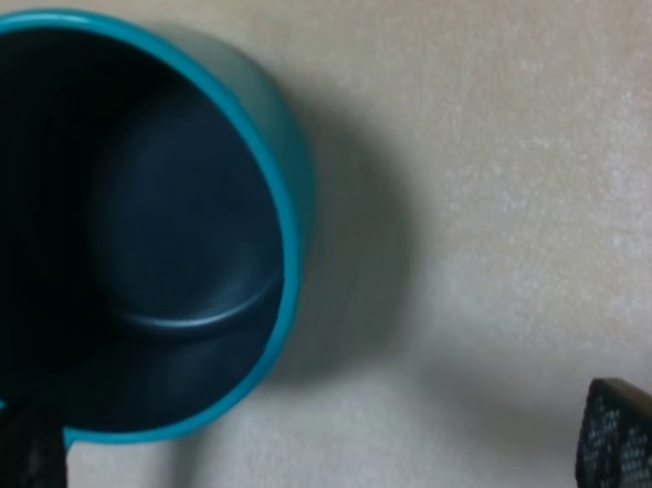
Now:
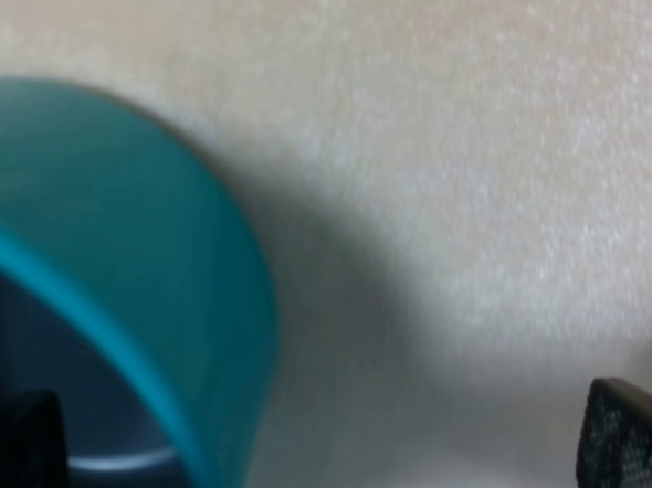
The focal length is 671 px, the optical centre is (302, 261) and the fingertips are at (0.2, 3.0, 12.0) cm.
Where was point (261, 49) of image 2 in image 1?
[316, 11]
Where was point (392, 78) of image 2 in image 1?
[402, 31]
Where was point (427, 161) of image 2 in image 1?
[422, 89]
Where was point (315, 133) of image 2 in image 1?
[348, 68]
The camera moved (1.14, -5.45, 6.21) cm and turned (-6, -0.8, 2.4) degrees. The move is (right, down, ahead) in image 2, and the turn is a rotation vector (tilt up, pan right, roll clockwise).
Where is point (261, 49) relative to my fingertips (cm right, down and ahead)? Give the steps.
In image 1: (316, 11)
Lens distortion: small
With the camera's turn undone = (316, 11) rotated by (6, 0.8, -2.4) degrees = (314, -73)
Shift in y = -73 - 49 = -122 px
Pixels from centre = -73 - 261 = -334 px
Depth = (focal length * move down - pixels from centre * move ahead) / shift = (671 * (-5.45) - (-334) * 6.21) / (-122) = (-3656.95 - (-2074.14)) / (-122) = -1582.81 / (-122) = 13.0 cm
Right of the camera = (x - centre x) * depth / focal length = (261 - 302) * 13.0 / 671 = -0.8 cm
Down from the camera = (y - centre y) * depth / focal length = (49 - 261) * 13.0 / 671 = -4.1 cm
Offset = (right, down, depth) - fingertips = (-0.8, -4.1, 13.0) - (0.2, 3.0, 12.0) = (-1.0, -7.1, 1.0) cm
Between the fingers? no
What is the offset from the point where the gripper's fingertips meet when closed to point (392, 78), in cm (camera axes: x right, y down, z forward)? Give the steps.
In image 1: (402, 31)
Lens distortion: small
With the camera's turn undone = (402, 31) rotated by (6, 0.8, -2.4) degrees = (404, -56)
Shift in y = -56 - 78 = -134 px
Pixels from centre = -56 - 261 = -317 px
Depth = (focal length * move down - pixels from centre * move ahead) / shift = (671 * (-5.45) - (-317) * 6.21) / (-134) = (-3656.95 - (-1968.57)) / (-134) = -1688.38 / (-134) = 12.6 cm
Right of the camera = (x - centre x) * depth / focal length = (392 - 302) * 12.6 / 671 = 1.7 cm
Down from the camera = (y - centre y) * depth / focal length = (78 - 261) * 12.6 / 671 = -3.4 cm
Offset = (right, down, depth) - fingertips = (1.7, -3.4, 12.6) - (0.2, 3.0, 12.0) = (1.5, -6.4, 0.6) cm
Between the fingers? no
